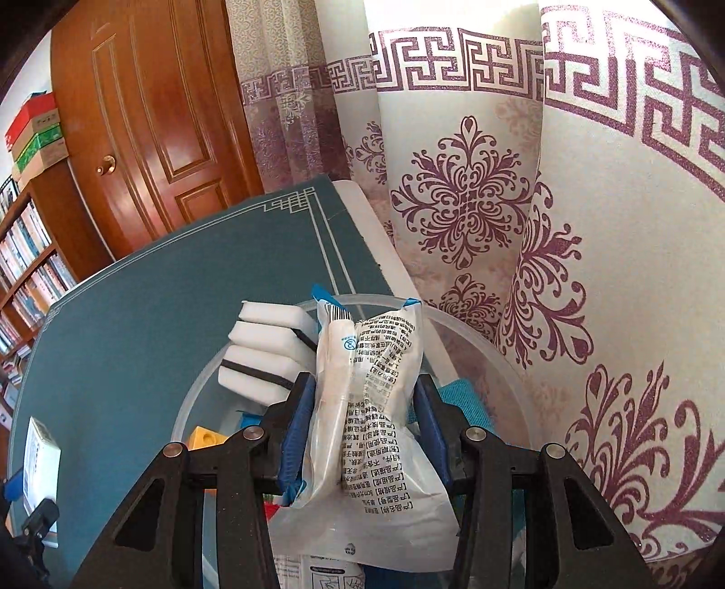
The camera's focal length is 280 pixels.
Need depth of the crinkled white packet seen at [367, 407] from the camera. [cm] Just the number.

9.7

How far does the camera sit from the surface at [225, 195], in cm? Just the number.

83.1

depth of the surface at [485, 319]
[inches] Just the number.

11.8

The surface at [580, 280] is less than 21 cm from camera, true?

Yes.

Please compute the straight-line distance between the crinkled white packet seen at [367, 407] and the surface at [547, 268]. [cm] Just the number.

10.3

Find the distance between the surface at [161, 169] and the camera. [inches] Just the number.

26.7

